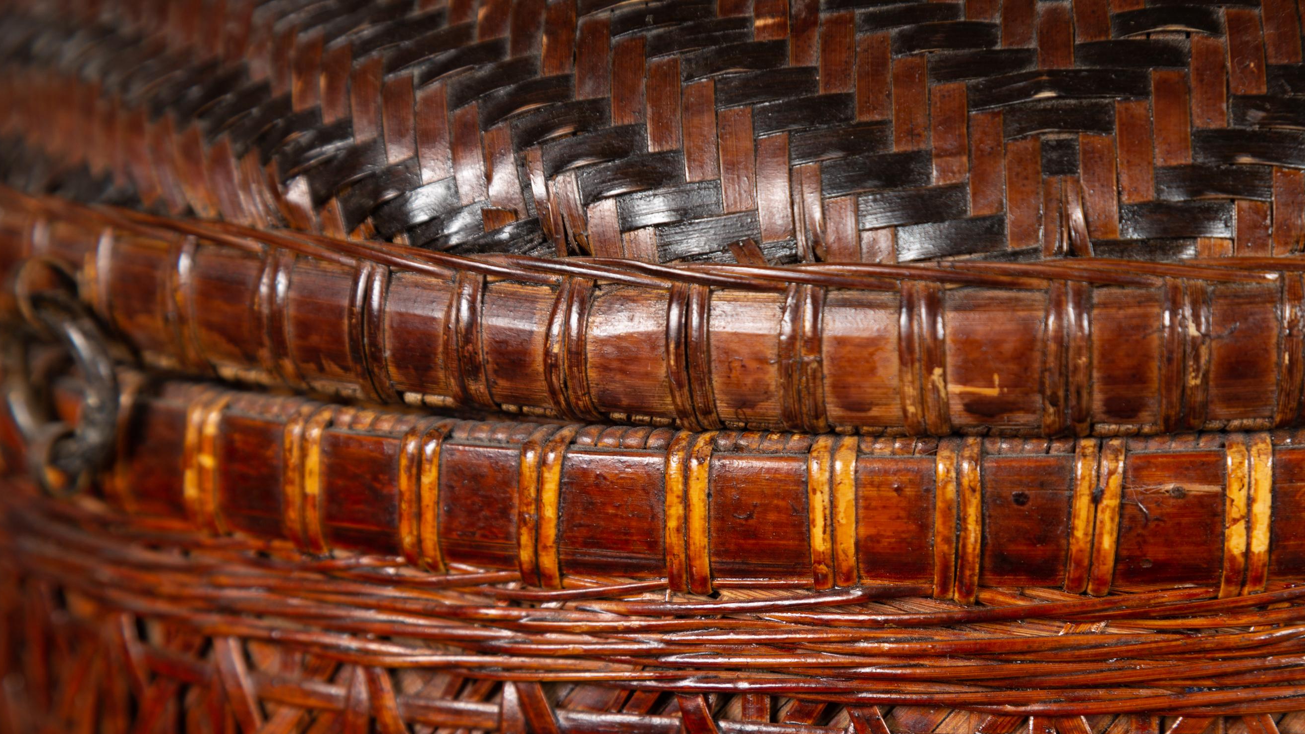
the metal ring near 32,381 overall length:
3.1 centimeters
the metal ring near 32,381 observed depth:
21.1 centimeters
